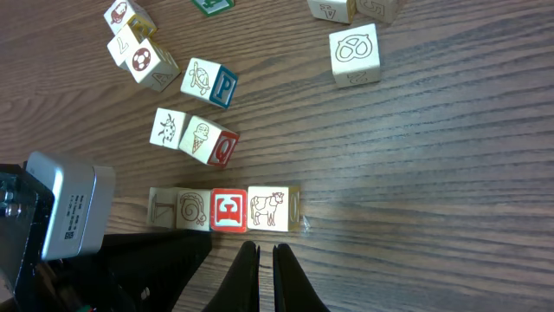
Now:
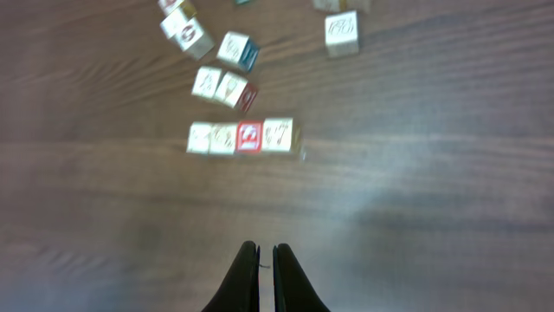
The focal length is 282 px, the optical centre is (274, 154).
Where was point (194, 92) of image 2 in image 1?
[152, 141]
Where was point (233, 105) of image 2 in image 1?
[205, 160]
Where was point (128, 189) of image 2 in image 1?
hidden
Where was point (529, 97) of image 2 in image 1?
out of view
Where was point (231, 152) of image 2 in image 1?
[206, 228]
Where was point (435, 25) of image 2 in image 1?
[494, 37]
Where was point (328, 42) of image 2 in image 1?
[336, 69]
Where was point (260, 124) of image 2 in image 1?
[242, 192]
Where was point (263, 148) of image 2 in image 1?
[250, 226]
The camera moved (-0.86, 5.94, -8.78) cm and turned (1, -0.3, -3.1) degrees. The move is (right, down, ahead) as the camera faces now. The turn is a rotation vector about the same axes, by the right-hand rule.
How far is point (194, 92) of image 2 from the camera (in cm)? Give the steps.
Same point in image 1: (152, 141)
Lens distortion: small
Without the rotation = (152, 141) rotated by (-1, 0.3, 3.1) degrees = (155, 139)
Disparity in y = 139 - 92 = 47 px
Pixels from centre = 139 - 154 = -15 px
Depth = (focal length * move down - pixels from centre * move ahead) / disparity = (282 * 5.94 - (-15) * (-8.78)) / 47 = (1675.08 - 131.7) / 47 = 1543.38 / 47 = 32.8 cm
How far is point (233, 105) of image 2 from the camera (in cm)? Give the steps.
Same point in image 1: (205, 160)
Lens distortion: small
Without the rotation = (205, 160) rotated by (-1, 0.3, 3.1) degrees = (206, 161)
Disparity in y = 161 - 105 = 56 px
Pixels from centre = 161 - 154 = 7 px
Depth = (focal length * move down - pixels from centre * move ahead) / disparity = (282 * 5.94 - 7 * (-8.78)) / 56 = (1675.08 - (-61.46)) / 56 = 1736.54 / 56 = 31.0 cm
